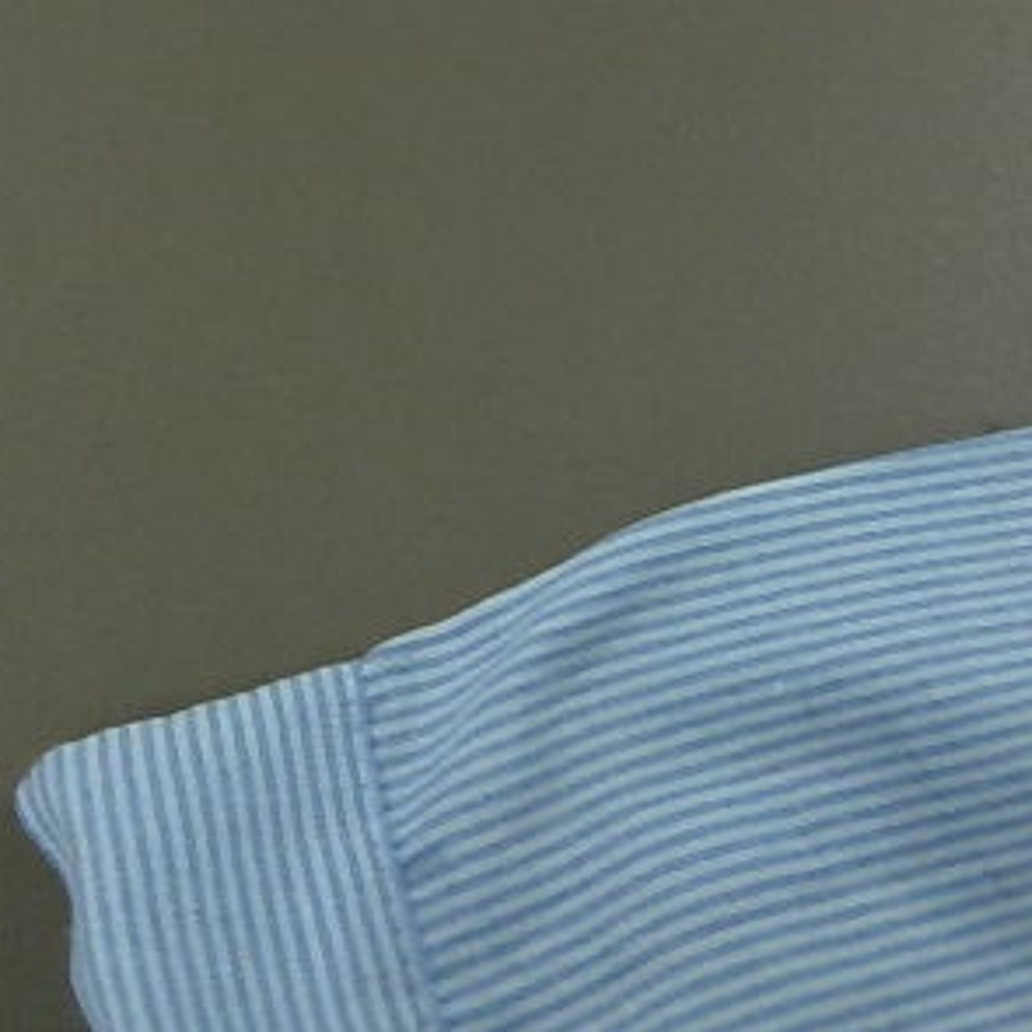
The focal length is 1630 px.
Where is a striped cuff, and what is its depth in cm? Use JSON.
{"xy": [211, 837], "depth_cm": 18.5}
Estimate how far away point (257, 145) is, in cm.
24.0
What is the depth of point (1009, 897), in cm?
19.3
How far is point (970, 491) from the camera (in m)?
0.22
